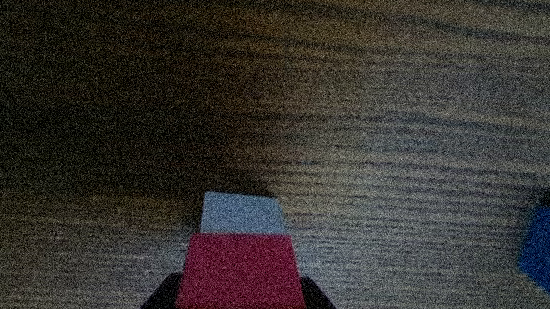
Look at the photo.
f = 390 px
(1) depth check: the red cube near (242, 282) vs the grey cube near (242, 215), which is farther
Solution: grey cube
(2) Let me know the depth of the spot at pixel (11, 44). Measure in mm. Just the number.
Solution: 113
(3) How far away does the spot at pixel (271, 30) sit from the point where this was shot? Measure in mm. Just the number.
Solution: 122
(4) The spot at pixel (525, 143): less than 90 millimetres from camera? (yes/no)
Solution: no
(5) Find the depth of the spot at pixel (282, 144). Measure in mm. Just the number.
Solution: 134
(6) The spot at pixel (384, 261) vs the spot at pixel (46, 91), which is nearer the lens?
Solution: spot at pixel (46, 91)
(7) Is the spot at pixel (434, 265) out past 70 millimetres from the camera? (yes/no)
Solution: yes
